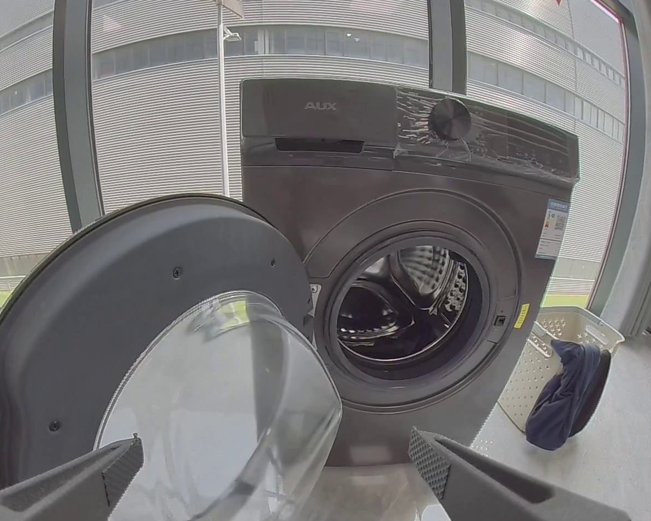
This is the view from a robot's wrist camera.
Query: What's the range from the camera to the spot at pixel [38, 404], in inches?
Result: 3.6 in.
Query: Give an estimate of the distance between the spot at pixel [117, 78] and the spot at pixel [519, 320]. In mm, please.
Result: 1539 mm.
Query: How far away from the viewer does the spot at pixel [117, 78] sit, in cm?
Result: 88.1 cm.
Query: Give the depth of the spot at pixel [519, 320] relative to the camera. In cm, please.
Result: 53.2 cm.
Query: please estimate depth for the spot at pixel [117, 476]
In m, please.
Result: 0.060 m.
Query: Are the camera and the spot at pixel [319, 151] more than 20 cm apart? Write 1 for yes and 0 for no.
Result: 1
